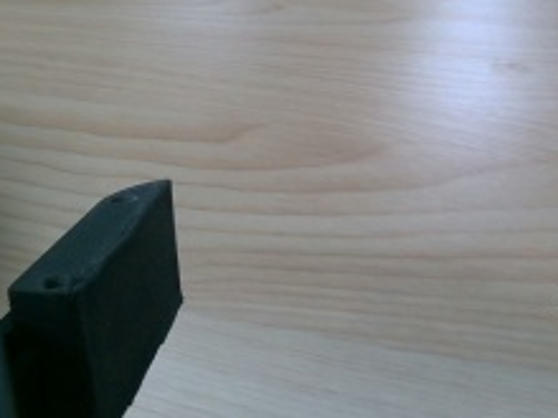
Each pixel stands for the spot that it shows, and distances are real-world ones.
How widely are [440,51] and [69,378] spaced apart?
0.729 ft

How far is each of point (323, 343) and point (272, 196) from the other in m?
0.06

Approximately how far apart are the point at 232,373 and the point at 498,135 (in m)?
0.13

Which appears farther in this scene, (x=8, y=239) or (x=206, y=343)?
(x=8, y=239)

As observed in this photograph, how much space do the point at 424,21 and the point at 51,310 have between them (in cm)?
24.3

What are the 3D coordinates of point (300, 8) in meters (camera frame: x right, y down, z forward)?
(0.012, -0.104, 0.280)

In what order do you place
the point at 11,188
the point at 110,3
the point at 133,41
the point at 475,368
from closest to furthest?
the point at 475,368
the point at 11,188
the point at 133,41
the point at 110,3

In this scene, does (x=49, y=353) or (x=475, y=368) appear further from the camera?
(x=475, y=368)

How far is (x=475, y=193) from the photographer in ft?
0.61

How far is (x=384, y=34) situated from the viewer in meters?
0.26

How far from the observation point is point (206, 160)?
208mm

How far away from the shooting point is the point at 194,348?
15.7 cm

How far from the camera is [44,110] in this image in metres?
0.24

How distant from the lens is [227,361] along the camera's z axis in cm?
15.4

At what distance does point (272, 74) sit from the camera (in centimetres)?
24.2

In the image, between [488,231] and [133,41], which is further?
[133,41]

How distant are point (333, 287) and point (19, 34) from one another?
0.21 metres

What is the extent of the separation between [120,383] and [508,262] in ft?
0.42

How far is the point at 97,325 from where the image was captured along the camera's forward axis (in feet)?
0.23

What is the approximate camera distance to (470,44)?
0.25 meters

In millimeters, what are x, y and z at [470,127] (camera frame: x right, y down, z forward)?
(75, -32, 209)

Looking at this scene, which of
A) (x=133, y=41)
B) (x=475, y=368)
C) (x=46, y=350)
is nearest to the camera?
(x=46, y=350)

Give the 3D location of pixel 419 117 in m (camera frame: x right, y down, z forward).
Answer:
(0.057, -0.037, 0.215)
